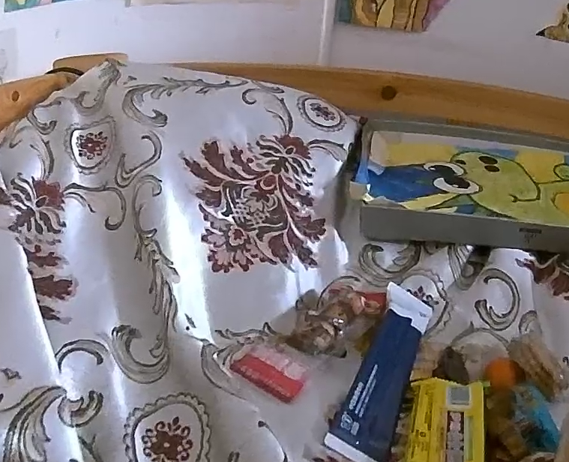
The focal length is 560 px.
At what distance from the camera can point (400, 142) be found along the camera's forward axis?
0.716 metres

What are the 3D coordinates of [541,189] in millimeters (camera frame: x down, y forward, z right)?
(-61, 632, 311)

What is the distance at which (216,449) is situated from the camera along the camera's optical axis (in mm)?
305

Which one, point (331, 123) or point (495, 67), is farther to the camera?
point (495, 67)

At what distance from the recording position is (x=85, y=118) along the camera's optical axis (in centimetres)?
55.9

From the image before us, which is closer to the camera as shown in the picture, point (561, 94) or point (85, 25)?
point (561, 94)

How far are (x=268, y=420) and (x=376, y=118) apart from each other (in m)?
0.485

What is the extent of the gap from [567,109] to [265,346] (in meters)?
0.543

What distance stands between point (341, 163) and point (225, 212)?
0.164 m

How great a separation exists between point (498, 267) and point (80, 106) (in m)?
0.465

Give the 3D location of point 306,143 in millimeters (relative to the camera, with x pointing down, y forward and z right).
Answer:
(-95, 596, 22)

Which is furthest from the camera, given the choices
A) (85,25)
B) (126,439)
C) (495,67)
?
(85,25)

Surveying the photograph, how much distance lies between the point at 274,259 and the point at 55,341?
0.677 ft

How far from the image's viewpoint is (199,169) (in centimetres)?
51.8

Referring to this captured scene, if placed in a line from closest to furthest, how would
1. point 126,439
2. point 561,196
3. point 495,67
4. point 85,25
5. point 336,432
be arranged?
point 126,439
point 336,432
point 561,196
point 495,67
point 85,25

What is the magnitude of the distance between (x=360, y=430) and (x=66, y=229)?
28.5 centimetres

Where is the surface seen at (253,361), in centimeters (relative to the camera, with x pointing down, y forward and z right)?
(9.3, 39.2, -2.3)

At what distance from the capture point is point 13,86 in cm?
61.4

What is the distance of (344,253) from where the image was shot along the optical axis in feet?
1.763

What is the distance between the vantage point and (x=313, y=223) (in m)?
0.539

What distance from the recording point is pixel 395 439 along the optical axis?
344 mm

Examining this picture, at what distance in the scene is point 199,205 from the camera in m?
0.482

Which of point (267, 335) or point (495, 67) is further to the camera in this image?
point (495, 67)
